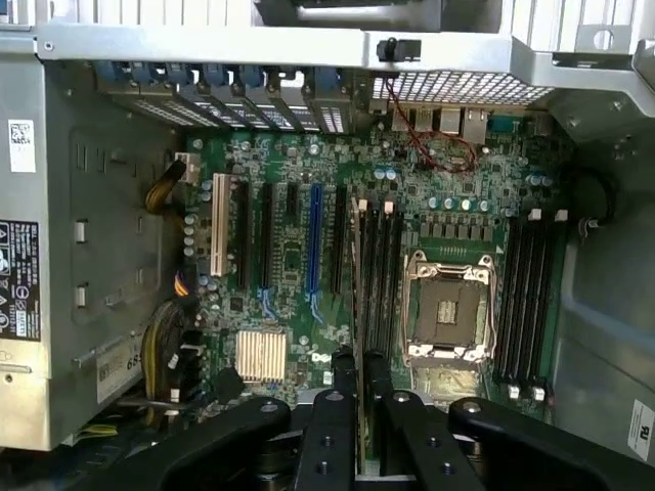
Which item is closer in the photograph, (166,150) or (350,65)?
(350,65)

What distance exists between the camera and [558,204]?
0.33m

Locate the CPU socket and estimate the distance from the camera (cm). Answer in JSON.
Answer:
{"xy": [448, 312], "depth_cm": 34.1}

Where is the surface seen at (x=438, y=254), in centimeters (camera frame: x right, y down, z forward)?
(9.4, 0.3, 33.8)

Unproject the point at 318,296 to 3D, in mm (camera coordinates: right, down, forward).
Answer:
(-7, 40, 349)

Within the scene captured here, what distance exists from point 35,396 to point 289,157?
9.32 inches

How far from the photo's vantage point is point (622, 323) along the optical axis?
0.26 m

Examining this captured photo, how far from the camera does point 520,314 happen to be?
0.34m

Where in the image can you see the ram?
(354,286)

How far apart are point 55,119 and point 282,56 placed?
0.12 metres

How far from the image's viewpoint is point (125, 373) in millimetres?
292

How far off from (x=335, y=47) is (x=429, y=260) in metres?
0.20

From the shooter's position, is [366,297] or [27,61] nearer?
[27,61]

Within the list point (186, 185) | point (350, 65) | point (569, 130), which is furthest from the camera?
point (186, 185)

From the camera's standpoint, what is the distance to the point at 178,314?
285mm

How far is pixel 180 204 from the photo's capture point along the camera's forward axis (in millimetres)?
346

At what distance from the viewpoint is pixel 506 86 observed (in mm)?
243

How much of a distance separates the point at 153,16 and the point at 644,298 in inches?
16.73

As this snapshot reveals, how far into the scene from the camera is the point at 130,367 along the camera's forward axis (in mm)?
300
